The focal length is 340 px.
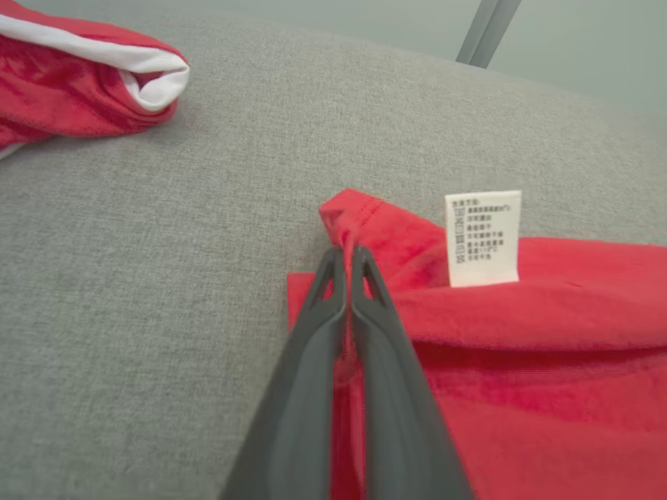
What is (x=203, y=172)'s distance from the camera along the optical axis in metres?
0.17

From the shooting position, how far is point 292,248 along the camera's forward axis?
0.503 feet

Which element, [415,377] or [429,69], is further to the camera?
[429,69]

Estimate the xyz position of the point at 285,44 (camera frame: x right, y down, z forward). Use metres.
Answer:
(-0.041, -0.176, 0.281)

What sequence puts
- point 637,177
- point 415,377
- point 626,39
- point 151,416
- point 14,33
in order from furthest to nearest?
1. point 626,39
2. point 637,177
3. point 14,33
4. point 151,416
5. point 415,377

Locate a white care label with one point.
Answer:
(483, 237)

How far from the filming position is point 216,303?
0.13 meters

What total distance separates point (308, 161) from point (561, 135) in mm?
219

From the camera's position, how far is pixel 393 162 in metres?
0.20

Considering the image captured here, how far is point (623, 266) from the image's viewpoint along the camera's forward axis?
0.16 metres

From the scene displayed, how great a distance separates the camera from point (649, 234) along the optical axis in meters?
0.21

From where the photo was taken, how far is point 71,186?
151mm

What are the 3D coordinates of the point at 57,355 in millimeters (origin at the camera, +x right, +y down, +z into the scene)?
(-94, 36, 114)

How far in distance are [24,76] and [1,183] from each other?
0.05 meters

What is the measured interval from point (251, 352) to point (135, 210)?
0.274 ft

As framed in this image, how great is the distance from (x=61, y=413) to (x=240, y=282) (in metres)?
0.07

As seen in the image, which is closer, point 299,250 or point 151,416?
point 151,416

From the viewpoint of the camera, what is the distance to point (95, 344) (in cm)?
11.8
